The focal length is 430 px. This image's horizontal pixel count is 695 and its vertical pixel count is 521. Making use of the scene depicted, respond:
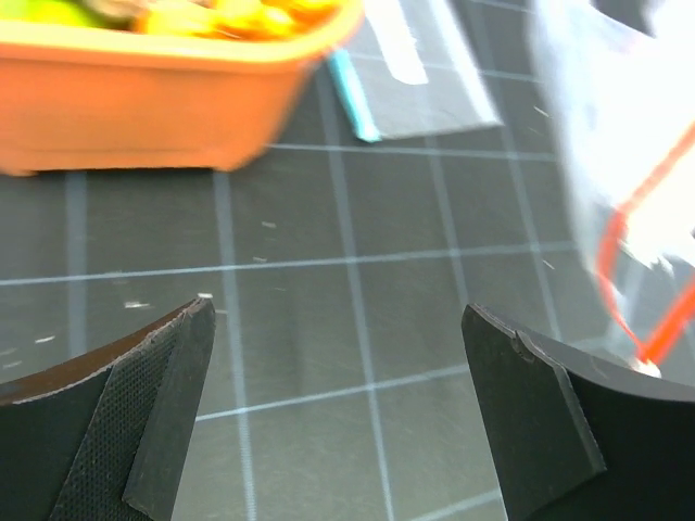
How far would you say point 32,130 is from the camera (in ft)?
0.76

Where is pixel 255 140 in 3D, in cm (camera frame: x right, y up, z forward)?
(-6.7, 8.8, 30.5)

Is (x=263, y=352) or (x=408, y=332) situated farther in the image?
(x=408, y=332)

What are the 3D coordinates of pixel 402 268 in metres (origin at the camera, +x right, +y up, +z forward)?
(0.049, -0.005, 0.388)

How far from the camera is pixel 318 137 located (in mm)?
393

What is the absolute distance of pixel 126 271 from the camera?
307 mm

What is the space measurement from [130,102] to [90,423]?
192 mm

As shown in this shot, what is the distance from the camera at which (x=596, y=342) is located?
0.45 m

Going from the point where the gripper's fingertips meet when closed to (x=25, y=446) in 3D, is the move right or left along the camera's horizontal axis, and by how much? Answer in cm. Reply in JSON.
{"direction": "left", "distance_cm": 4.4}

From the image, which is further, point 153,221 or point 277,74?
point 153,221

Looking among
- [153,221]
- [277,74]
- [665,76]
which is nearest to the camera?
[277,74]

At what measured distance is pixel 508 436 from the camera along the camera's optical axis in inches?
4.35

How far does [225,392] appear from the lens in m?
0.31

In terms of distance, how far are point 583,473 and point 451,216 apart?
361 millimetres

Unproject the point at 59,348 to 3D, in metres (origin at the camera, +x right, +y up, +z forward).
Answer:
(-0.193, -0.057, 0.281)

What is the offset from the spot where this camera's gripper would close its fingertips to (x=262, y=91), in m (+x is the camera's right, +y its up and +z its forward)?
(-0.044, 0.112, 0.084)

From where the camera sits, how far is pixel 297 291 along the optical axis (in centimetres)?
34.9

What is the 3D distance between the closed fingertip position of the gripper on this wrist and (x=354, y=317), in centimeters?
21.2

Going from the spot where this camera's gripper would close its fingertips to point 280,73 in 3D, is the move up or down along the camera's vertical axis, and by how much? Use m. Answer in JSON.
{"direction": "up", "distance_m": 0.116}

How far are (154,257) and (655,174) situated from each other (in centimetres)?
57.9

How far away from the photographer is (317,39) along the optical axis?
20.9cm

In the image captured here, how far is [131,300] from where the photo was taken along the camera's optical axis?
30.4cm

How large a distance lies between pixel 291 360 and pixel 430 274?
15.2 centimetres

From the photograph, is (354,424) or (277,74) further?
(354,424)

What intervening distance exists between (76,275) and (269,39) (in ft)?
0.68

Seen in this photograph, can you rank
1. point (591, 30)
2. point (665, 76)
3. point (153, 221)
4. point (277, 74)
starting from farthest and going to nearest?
point (665, 76), point (591, 30), point (153, 221), point (277, 74)

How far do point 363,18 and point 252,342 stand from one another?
0.35m
